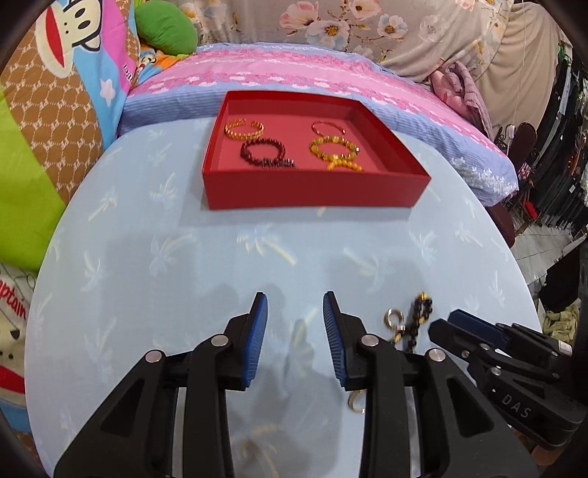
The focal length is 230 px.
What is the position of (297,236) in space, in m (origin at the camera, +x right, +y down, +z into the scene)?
(0.003, -0.002, 0.206)

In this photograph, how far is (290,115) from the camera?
1.197 feet

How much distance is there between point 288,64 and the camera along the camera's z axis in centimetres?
55.9

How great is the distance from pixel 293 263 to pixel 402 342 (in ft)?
0.375

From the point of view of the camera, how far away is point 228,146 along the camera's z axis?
0.281 metres

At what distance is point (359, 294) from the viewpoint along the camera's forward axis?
0.179 meters

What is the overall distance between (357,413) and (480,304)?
184 mm

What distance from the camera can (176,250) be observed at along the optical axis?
7.08 inches

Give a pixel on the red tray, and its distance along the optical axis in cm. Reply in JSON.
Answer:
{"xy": [312, 191], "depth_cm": 21.2}

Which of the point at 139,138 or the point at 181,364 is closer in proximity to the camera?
the point at 181,364

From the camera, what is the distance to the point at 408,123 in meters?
0.429

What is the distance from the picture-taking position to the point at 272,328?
154 millimetres

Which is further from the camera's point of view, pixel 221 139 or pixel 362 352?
pixel 221 139

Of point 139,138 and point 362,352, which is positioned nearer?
point 362,352

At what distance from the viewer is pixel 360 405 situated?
12.5 cm

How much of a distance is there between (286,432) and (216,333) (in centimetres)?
8.7

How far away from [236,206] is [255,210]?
0.019m

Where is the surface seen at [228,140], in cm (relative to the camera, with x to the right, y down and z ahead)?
(-9.4, -14.1, 29.2)
